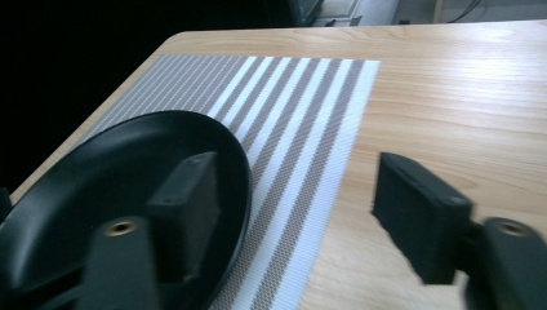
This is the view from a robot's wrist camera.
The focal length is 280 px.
[INFO] the plate @ x=78, y=175 range from camera: 0.25 m
[INFO] point x=172, y=198 depth value: 0.07 m
[INFO] real distance the plate @ x=78, y=175 to point x=449, y=273: 0.29 m
[INFO] range to point x=152, y=288: 0.05 m
[INFO] distance point x=454, y=165 to point x=172, y=198: 0.18 m
[INFO] point x=185, y=167/point x=69, y=217 closer to camera: Point x=185, y=167
[INFO] deeper object, point x=449, y=273 vs point x=265, y=220: Point x=265, y=220
